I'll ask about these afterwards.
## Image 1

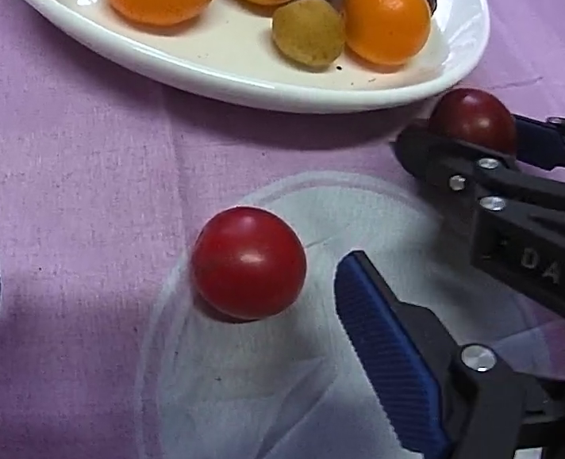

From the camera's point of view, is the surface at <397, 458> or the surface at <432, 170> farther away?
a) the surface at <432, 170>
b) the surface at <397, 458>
a

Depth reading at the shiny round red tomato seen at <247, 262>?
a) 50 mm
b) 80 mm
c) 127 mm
c

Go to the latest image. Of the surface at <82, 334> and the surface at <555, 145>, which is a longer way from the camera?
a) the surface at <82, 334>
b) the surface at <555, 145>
b

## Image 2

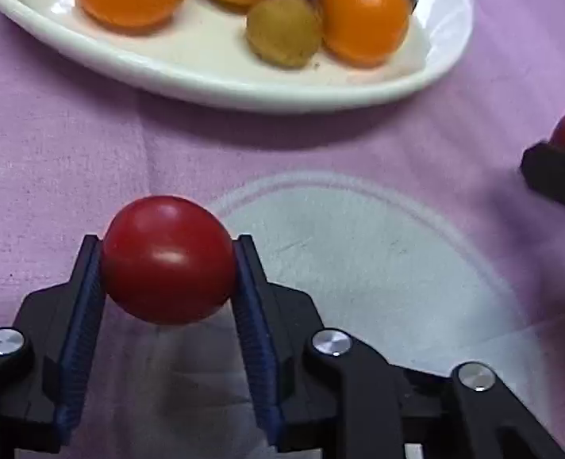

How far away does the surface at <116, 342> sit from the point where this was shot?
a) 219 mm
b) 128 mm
b

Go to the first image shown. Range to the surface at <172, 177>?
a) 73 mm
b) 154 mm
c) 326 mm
b

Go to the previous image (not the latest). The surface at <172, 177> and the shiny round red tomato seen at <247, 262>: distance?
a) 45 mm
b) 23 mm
a

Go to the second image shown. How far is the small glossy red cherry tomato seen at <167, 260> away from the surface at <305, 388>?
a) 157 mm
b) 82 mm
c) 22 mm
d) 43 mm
d

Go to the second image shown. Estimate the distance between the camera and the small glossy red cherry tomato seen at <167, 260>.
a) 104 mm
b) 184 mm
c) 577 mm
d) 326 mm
a

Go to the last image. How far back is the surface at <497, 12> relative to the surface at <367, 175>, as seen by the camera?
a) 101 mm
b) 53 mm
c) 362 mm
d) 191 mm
a

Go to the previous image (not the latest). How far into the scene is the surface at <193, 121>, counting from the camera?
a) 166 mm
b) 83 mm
a

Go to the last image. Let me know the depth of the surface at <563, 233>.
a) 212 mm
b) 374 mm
a

